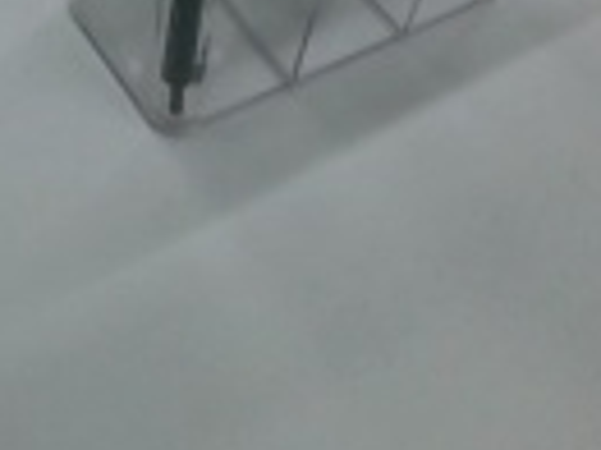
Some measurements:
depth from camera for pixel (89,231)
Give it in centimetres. 24.9cm
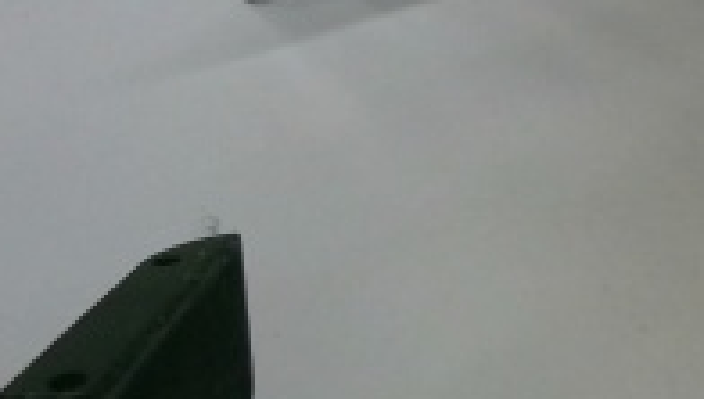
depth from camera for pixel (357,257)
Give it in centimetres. 20.8cm
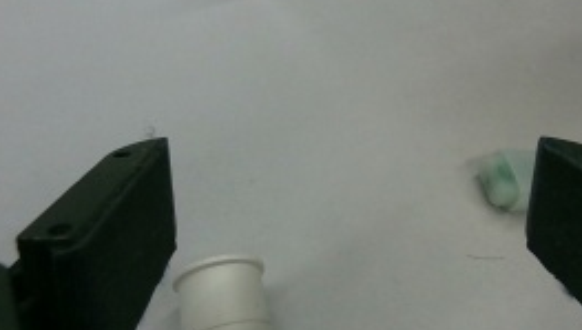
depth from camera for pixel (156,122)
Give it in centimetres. 19.1cm
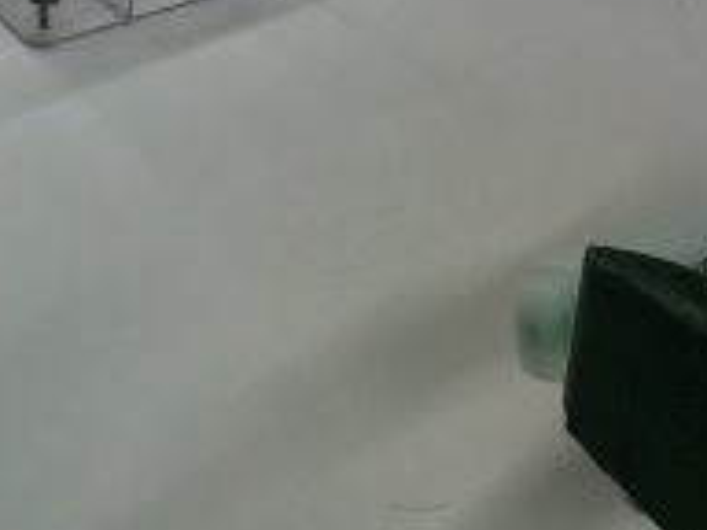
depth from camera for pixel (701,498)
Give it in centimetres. 8.5cm
